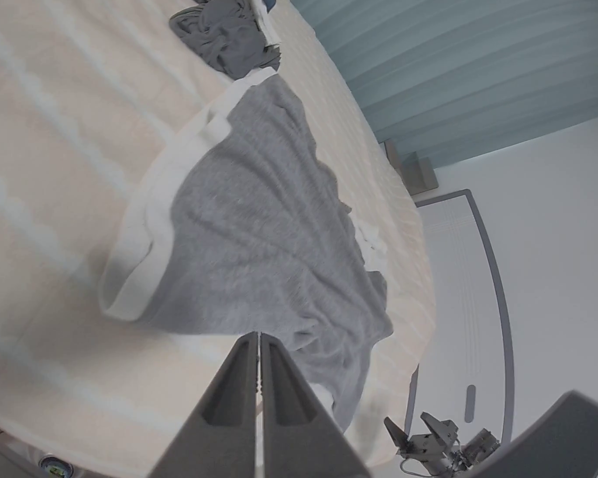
**Question:** At what distance from the camera does the spot at [451, 198] appear? Report lengths in cm. A rough figure will do.
**Answer:** 148 centimetres

**Question:** distance from camera to the spot at [128, 189]? Report lengths in cm. A rough figure will do.
**Answer:** 15 centimetres

**Question:** How far is the spot at [451, 198] away from the spot at [128, 108]? Report lengths in cm. A rough figure will do.
**Answer:** 183 centimetres

**Question:** Tell me which of the spot at [366, 371] and the spot at [143, 148] sits nearer to the lens.
**Answer:** the spot at [143, 148]

